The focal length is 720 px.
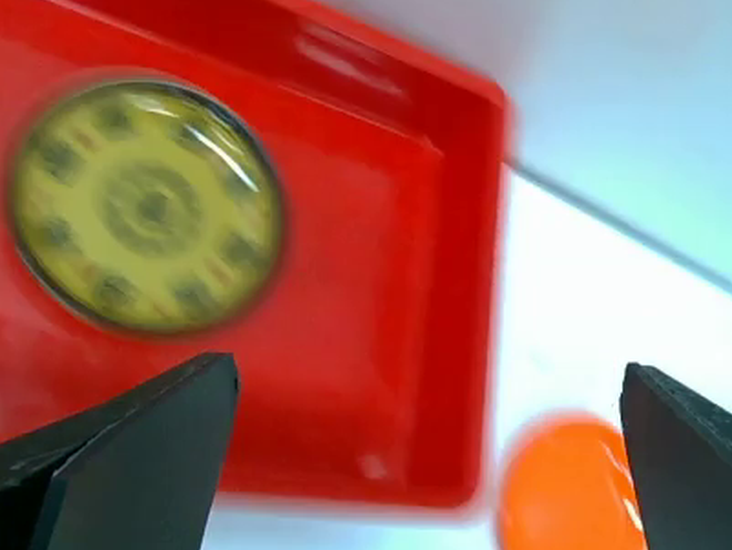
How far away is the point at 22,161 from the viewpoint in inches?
15.82

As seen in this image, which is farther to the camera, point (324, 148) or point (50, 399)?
point (324, 148)

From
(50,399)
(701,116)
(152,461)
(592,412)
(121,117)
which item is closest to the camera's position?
(152,461)

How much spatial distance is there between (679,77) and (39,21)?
0.386 metres

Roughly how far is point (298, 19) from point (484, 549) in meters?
0.371

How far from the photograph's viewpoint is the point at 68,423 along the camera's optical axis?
0.109 metres

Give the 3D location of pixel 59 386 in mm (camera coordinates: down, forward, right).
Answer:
(60, 401, -162)

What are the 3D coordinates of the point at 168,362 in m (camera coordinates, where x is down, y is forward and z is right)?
(0.051, 0.427, -0.112)

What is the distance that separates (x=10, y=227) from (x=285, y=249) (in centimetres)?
14.9

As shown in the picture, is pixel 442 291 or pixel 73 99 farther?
pixel 442 291

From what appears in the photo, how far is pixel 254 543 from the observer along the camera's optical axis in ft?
1.408

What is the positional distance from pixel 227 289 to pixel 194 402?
30.4cm

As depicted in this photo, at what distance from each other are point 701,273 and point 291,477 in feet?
1.555

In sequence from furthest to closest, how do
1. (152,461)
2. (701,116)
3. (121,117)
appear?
1. (701,116)
2. (121,117)
3. (152,461)

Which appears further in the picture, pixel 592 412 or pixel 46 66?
pixel 592 412

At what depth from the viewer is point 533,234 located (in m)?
0.576

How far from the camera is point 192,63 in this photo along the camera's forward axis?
0.473m

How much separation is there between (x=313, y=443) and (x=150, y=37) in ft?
0.890

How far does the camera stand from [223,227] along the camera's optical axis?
0.439 m

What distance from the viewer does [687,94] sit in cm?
45.0

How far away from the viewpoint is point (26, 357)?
397 mm

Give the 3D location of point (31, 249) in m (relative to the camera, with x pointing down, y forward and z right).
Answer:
(-0.013, 0.391, -0.171)

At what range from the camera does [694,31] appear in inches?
15.72
